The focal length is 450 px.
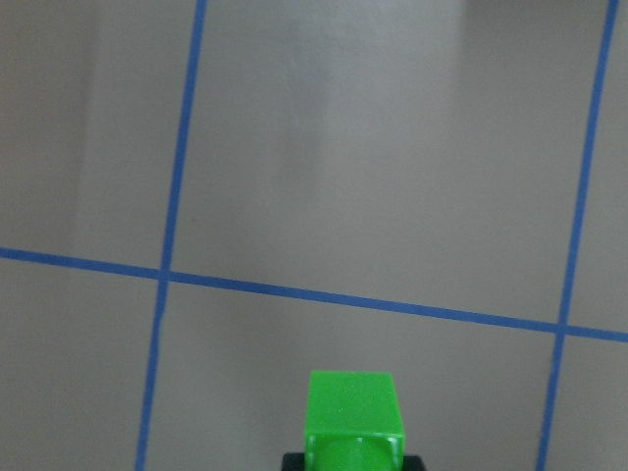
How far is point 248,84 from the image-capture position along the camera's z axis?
1.443 feet

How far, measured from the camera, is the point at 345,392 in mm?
157

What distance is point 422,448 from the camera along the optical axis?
459 mm

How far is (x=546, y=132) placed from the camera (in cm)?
45.4

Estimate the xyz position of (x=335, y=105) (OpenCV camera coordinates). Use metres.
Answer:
(0.019, -0.126, 0.444)

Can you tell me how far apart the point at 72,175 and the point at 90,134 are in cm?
4.3

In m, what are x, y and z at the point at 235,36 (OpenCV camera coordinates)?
(-0.077, -0.191, 0.438)

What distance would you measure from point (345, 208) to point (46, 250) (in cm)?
29.2

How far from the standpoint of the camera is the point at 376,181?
1.470 feet

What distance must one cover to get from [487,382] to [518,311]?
3.09 inches

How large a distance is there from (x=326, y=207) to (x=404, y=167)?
8.7 cm

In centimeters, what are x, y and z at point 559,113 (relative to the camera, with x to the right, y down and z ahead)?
(24.5, -12.1, 45.4)

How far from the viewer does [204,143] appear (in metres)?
0.440

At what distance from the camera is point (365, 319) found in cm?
45.2

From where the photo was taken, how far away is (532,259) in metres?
0.458

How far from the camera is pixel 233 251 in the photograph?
444 millimetres

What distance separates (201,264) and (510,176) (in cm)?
31.9

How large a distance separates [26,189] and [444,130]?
40.9 cm
